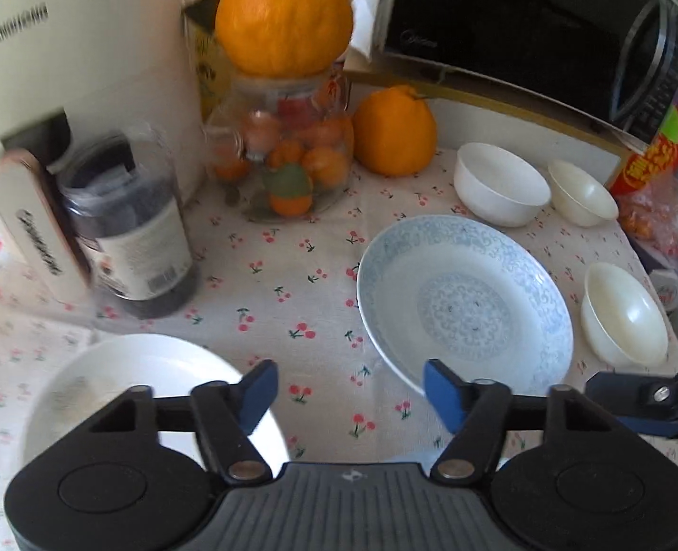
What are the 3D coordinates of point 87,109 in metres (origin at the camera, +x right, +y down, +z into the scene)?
(-0.158, -0.105, 0.162)

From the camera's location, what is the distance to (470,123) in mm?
421

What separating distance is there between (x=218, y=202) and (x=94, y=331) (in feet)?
0.52

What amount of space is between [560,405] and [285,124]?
0.832 feet

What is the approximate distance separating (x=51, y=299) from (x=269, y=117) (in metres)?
0.23

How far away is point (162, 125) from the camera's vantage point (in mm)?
217

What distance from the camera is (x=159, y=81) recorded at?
0.19 metres

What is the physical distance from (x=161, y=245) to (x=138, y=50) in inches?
5.11

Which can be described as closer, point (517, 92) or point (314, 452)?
point (314, 452)

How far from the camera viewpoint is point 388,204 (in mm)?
334

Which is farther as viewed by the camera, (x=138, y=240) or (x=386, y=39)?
(x=386, y=39)

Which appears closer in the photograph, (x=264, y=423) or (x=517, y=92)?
(x=264, y=423)

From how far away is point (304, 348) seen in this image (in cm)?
22.8

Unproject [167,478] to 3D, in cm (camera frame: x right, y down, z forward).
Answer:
(-3.2, 3.7, 5.2)

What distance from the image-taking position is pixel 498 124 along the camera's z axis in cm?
41.9

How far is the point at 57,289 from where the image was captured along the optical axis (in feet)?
0.60

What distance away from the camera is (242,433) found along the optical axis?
0.239 feet

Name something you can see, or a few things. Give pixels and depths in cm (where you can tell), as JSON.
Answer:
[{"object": "white appliance", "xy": [68, 65]}, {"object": "plain white plate", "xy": [152, 380]}, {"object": "white bowl", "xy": [501, 184]}, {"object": "large orange", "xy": [285, 13], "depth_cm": 16.3}, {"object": "blue-patterned plate", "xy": [466, 299], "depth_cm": 26.5}, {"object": "dark jar", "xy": [130, 227], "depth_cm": 16.8}]
